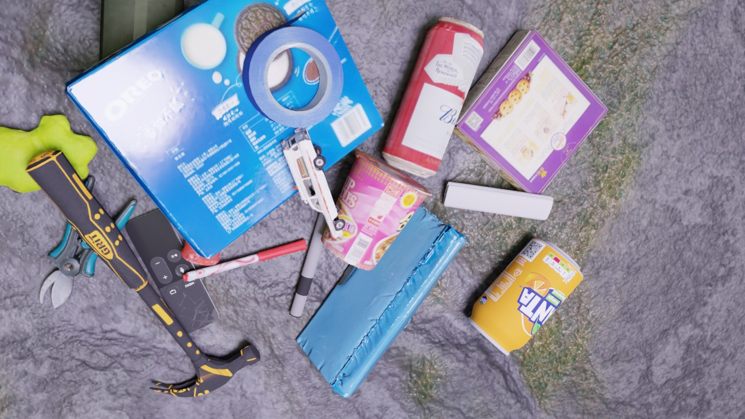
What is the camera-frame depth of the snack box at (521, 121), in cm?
64.6
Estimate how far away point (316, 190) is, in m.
0.51
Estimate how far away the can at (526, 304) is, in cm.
68.2
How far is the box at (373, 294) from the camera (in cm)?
64.3
